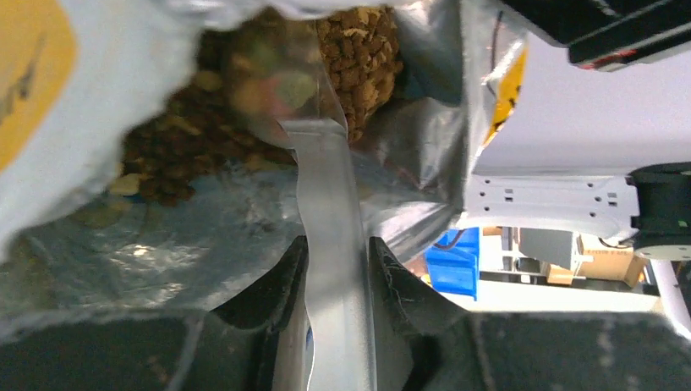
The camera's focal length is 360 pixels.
please estimate depth for the point at (669, 231)
Answer in centimeters. Digits only. 36.1
Range to the point at (490, 322)? Answer in centimeters. Digits only. 3.4
Range to the point at (156, 222)? Answer in centimeters. Digits only. 17.0
Estimate depth: the point at (155, 230). Answer in centimeters. Digits only. 17.0
I'd like the distance from the camera to the point at (633, 148). Answer in centimeters. Digits only. 65.5
What's the depth to the point at (387, 189)? Answer in centimeters. Digits only. 16.3
